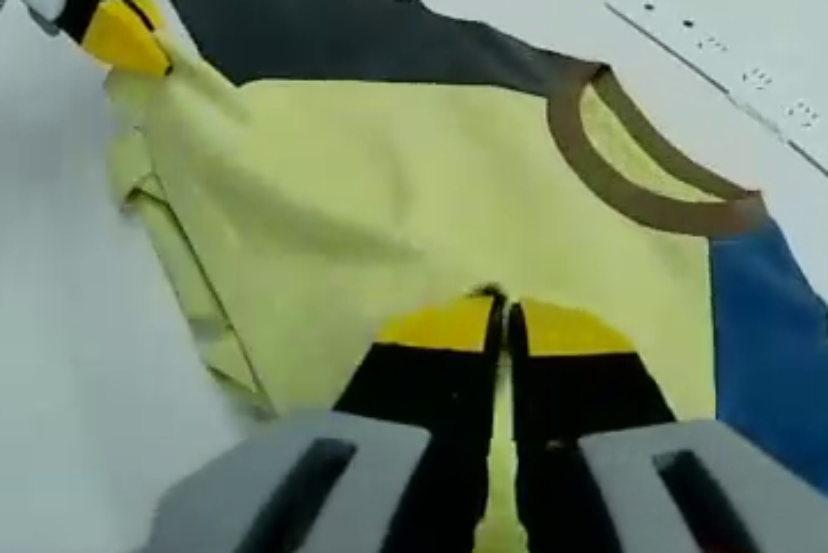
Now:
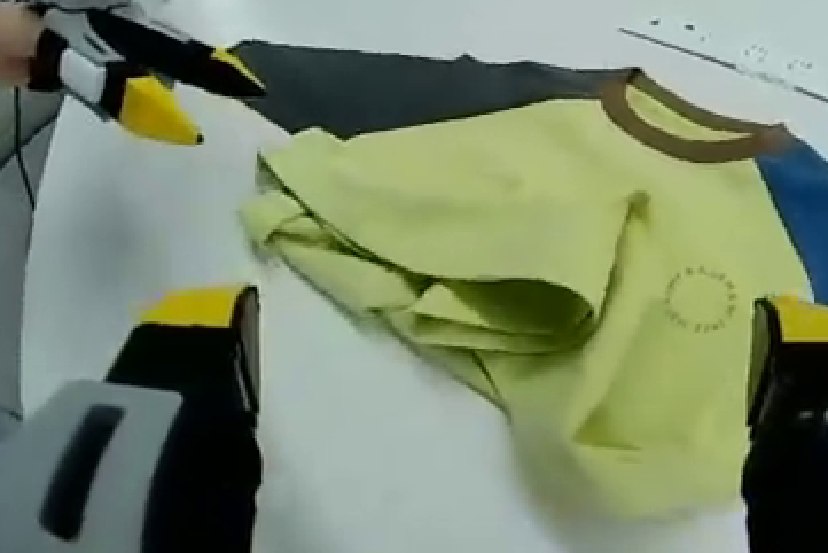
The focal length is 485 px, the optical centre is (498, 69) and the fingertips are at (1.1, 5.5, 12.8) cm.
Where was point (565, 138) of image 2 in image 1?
[488, 145]
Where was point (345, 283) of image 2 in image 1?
[182, 276]
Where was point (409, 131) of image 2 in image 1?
[314, 88]
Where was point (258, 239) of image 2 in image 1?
[119, 192]
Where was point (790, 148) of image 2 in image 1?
[757, 229]
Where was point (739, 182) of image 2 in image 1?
[680, 264]
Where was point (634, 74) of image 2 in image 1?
[600, 73]
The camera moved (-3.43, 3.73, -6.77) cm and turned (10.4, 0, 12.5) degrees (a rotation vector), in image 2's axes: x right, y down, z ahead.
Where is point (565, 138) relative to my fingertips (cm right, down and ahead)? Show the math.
In image 1: (488, 145)
Lens distortion: small
Corrected for the turn = (488, 145) rotated by (-10.4, 0, -12.5) degrees = (515, 239)
Shift in y = 239 - 138 = 101 px
Pixels from centre = 239 - 69 = 170 px
Depth = (focal length * move down - pixels from centre * move ahead) / shift = (485 * 3.73 - 170 * (-6.77)) / 101 = (1809.05 - (-1150.9)) / 101 = 2959.95 / 101 = 29.3 cm
Right of the camera = (x - centre x) * depth / focal length = (565 - 498) * 29.3 / 485 = 4.0 cm
Down from the camera = (y - centre y) * depth / focal length = (138 - 69) * 29.3 / 485 = 4.2 cm
Offset = (right, down, depth) - fingertips = (4.0, 4.2, 29.3) - (1.1, 5.5, 12.8) = (2.9, -1.3, 16.5) cm
If I closed now, would that point be between the fingertips? no
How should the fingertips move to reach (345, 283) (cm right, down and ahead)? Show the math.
In image 1: (182, 276)
Lens distortion: too large to triangulate
Estimated depth ~ 20.8 cm
Right of the camera ~ -7.4 cm
Down from the camera ~ 10.3 cm
Offset = (right, down, depth) - fingertips = (-7.4, 10.3, 20.8) - (1.1, 5.5, 12.8) = (-8.5, 4.8, 8.0) cm
If I closed now, would that point be between the fingertips? no
